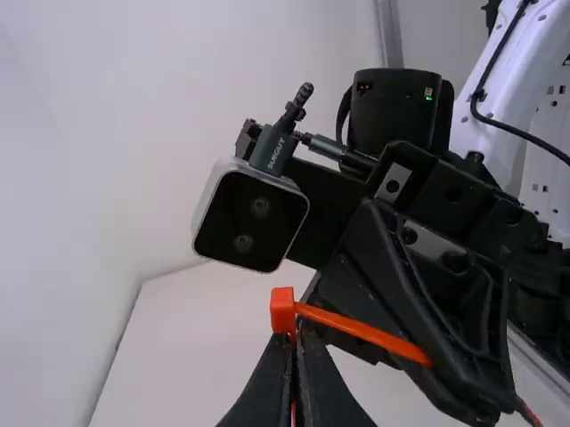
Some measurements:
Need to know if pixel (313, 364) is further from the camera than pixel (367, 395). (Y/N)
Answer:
N.
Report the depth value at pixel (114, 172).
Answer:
84.4 cm.
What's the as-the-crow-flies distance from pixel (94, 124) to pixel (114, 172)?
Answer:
11.8 cm.
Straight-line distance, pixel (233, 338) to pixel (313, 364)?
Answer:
65.5 cm.
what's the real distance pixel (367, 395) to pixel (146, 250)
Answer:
69.6 cm.
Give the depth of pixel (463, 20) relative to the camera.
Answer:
71.7 cm.
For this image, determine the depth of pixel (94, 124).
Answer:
79.2 cm.
